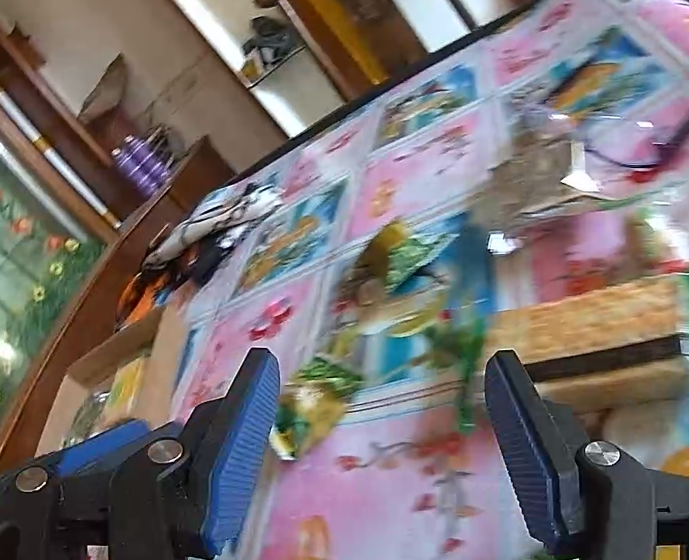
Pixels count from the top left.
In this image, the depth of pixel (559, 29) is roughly 39.3 cm.
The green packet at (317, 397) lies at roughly 26.0 cm from the camera.
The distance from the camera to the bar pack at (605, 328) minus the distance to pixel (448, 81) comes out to -33.4 cm.
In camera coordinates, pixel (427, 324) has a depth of 26.5 cm.
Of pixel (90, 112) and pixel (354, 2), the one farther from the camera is pixel (90, 112).
